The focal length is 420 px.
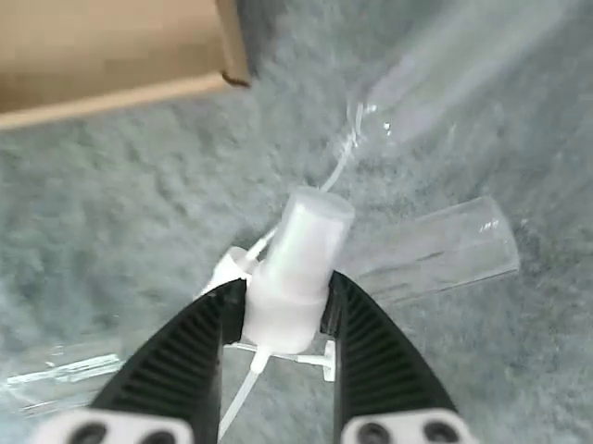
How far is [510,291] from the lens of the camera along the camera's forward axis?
0.786 ft

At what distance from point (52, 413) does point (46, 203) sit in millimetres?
156

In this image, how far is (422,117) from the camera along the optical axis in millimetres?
214

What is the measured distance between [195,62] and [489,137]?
0.512 ft

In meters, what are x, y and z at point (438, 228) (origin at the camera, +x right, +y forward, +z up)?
(0.074, 0.232, -0.003)

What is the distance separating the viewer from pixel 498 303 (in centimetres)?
24.2

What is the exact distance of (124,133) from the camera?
0.23 m

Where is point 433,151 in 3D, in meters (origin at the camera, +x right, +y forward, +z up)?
(0.067, 0.219, 0.038)

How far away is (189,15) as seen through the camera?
0.691ft

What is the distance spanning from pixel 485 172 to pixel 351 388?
16.8 centimetres

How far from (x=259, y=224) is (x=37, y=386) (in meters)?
0.20

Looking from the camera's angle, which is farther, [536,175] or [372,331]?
[536,175]

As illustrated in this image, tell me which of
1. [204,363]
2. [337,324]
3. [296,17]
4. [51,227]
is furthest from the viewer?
[51,227]

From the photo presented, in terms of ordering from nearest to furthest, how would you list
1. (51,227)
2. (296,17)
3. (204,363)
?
1. (204,363)
2. (296,17)
3. (51,227)

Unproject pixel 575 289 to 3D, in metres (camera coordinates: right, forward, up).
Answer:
(0.152, 0.236, -0.037)

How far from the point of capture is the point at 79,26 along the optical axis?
0.717 ft

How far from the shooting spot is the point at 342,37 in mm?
206

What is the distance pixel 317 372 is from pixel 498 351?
111 mm

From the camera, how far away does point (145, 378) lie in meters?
0.09

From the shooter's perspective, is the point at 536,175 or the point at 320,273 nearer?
the point at 320,273

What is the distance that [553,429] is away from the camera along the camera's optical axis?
264 mm

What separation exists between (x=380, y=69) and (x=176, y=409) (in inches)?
7.12
